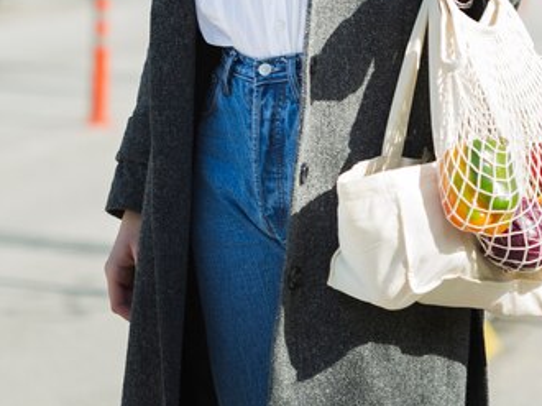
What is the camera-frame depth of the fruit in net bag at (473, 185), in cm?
404.3
